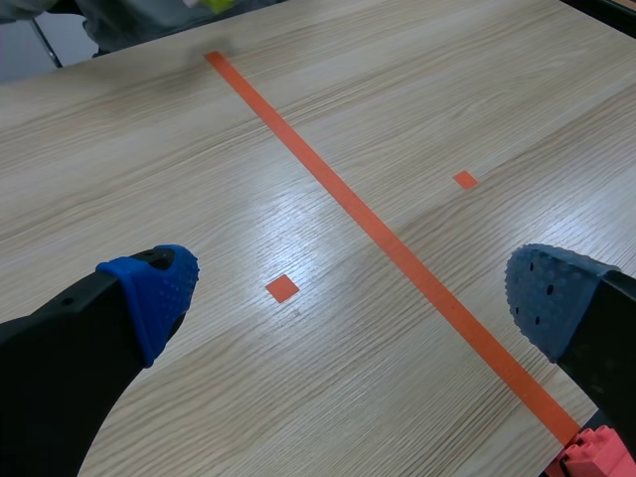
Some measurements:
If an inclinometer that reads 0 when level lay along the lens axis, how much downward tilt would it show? 58 degrees
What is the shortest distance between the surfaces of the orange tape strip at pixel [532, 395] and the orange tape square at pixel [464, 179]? 0.093 m
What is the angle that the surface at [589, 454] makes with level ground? 86 degrees
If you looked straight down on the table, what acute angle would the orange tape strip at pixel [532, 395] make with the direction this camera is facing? 39 degrees
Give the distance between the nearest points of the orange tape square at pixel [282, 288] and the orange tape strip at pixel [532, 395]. 0.080 m
